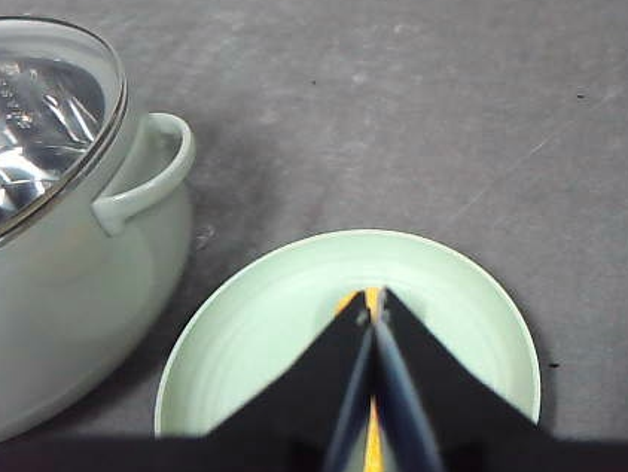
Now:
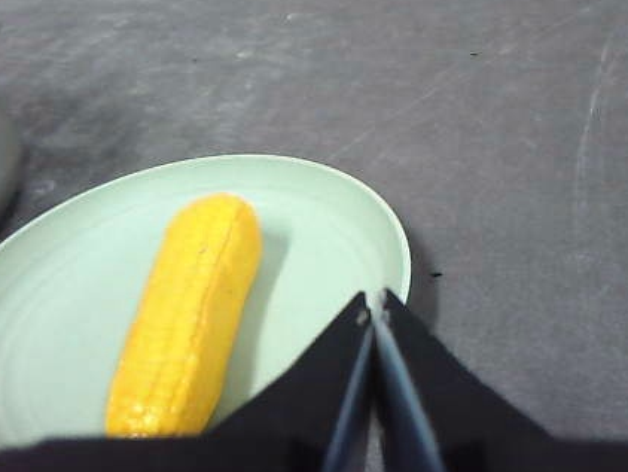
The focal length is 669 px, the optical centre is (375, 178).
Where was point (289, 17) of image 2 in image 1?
[397, 29]
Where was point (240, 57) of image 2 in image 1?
[356, 81]
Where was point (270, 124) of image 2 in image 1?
[392, 172]
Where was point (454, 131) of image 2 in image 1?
[564, 198]
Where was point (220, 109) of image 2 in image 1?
[345, 149]
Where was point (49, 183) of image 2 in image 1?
[209, 228]
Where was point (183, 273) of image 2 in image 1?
hidden
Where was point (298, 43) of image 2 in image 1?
[408, 68]
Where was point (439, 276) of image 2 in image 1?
[557, 367]
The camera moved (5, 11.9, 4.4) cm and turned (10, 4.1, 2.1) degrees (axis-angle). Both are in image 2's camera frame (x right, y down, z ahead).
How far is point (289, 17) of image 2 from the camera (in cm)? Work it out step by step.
Match in image 1: (397, 29)
Lens distortion: small
Corrected for the turn = (397, 29) rotated by (-10, -4.1, -2.1) degrees = (346, 148)
Parallax in y = 148 - 17 = 131 px
Pixels from centre = 148 - 178 = -30 px
Depth = (focal length * move down - pixels from centre * move ahead) / parallax = (669 * 11.9 - (-30) * 4.4) / 131 = (7961.1 - (-132)) / 131 = 8093.1 / 131 = 61.8 cm
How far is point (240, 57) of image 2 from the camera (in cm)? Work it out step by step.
Match in image 1: (356, 81)
Lens distortion: small
Corrected for the turn = (356, 81) rotated by (-10, -4.1, -2.1) degrees = (307, 200)
Parallax in y = 200 - 57 = 143 px
Pixels from centre = 200 - 178 = 22 px
Depth = (focal length * move down - pixels from centre * move ahead) / parallax = (669 * 11.9 - 22 * 4.4) / 143 = (7961.1 - 96.8) / 143 = 7864.3 / 143 = 55.0 cm
